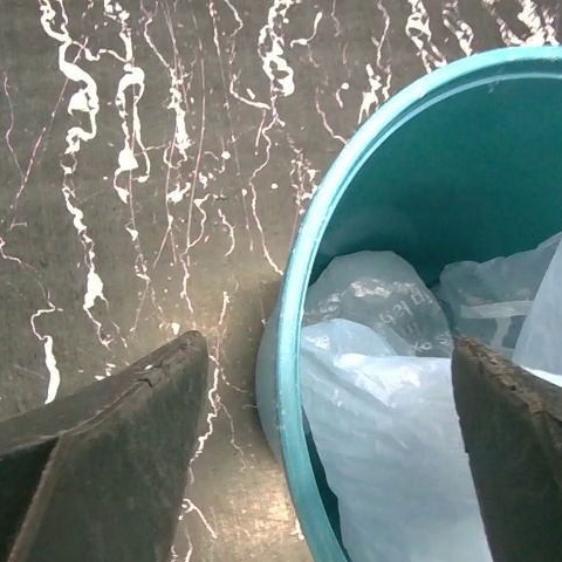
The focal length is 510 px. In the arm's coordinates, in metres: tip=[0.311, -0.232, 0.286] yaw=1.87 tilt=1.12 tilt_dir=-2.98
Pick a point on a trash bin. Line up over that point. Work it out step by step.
Trash bin: pixel (457, 172)
Going straight down, the gripper lands at: (304, 354)
Error right in the image ≈ 0.087 m
Error up in the image ≈ 0.099 m
Image right, in the arm's axes = (cos(yaw), sin(yaw)) = (cos(1.87), sin(1.87)) = (-0.295, 0.956)
Image up, in the arm's axes = (-sin(yaw), cos(yaw)) = (-0.956, -0.295)
Move = error right · image right + error up · image up = 0.087 · (-0.295, 0.956) + 0.099 · (-0.956, -0.295) = (-0.120, 0.054) m
New position = tip + move = (0.311, -0.232) + (-0.120, 0.054) = (0.191, -0.178) m
Distance to move = √((-0.120)² + 0.054²) = 0.132 m
Lined up before the move (within 0.02 m)? 0.132 ≥ 0.02, so no
